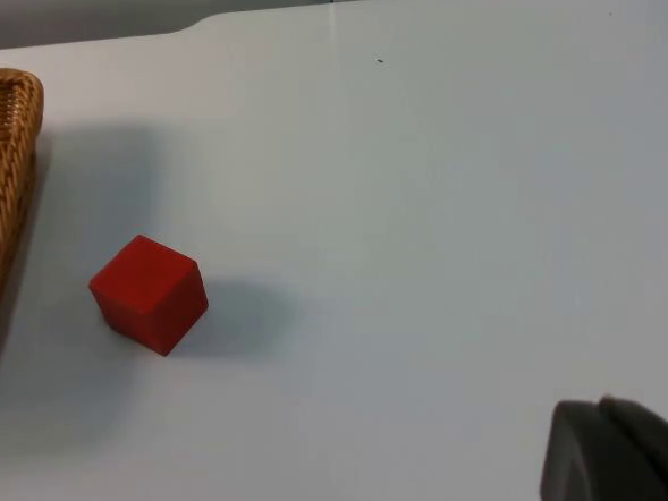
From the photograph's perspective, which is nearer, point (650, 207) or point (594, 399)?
point (594, 399)

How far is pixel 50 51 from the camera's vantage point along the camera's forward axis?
0.714 metres

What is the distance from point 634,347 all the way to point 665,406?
1.72 inches

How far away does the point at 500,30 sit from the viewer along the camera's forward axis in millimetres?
712

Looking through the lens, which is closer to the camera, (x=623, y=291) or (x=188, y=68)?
(x=623, y=291)

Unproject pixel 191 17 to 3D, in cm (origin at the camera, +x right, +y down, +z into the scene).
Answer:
(-15.9, -26.0, 78.2)

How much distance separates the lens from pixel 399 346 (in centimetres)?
46.1

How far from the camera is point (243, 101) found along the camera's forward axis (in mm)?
649

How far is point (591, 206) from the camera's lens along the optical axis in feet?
1.773

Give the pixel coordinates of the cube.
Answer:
(149,294)

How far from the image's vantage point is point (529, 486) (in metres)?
0.395

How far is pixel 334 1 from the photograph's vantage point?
78.3cm

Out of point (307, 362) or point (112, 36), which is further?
point (112, 36)

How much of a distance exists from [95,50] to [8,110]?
0.158 meters

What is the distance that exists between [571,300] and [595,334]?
30 mm

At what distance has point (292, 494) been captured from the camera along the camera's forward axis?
39.6 centimetres

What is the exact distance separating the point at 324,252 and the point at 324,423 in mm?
141

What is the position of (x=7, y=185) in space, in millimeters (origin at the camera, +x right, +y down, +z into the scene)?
(-234, -47, 500)
